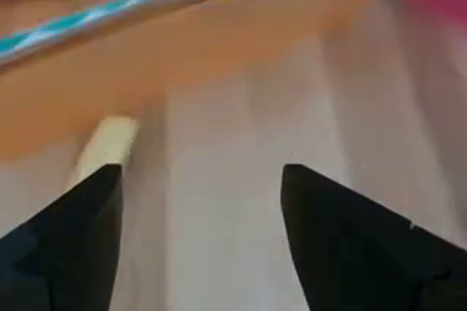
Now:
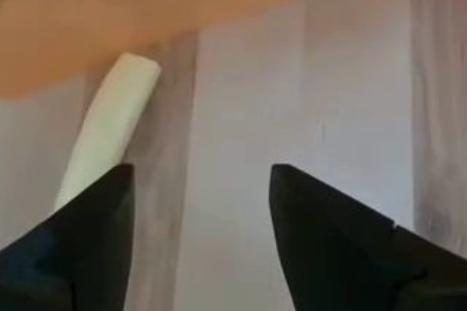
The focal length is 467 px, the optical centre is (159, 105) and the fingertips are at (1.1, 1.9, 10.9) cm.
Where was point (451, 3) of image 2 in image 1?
[355, 75]
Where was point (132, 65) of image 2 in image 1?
[115, 123]
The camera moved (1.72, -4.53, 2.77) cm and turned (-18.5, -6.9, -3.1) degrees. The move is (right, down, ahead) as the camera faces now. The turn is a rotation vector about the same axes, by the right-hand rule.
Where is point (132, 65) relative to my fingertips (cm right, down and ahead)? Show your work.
Match in image 1: (115, 123)
Lens distortion: small
With the camera's turn undone = (115, 123) rotated by (18.5, 6.9, 3.1) degrees = (174, -32)
Shift in y = -32 - 65 = -97 px
Pixels from centre = -32 - 105 = -137 px
Depth = (focal length * move down - pixels from centre * move ahead) / shift = (467 * (-4.53) - (-137) * 2.77) / (-97) = (-2115.51 - (-379.49)) / (-97) = -1736.02 / (-97) = 17.9 cm
Right of the camera = (x - centre x) * depth / focal length = (132 - 159) * 17.9 / 467 = -1.0 cm
Down from the camera = (y - centre y) * depth / focal length = (65 - 105) * 17.9 / 467 = -1.5 cm
Offset = (right, down, depth) - fingertips = (-1.0, -1.5, 17.9) - (1.1, 1.9, 10.9) = (-2.1, -3.4, 7.0) cm
Between the fingers? no
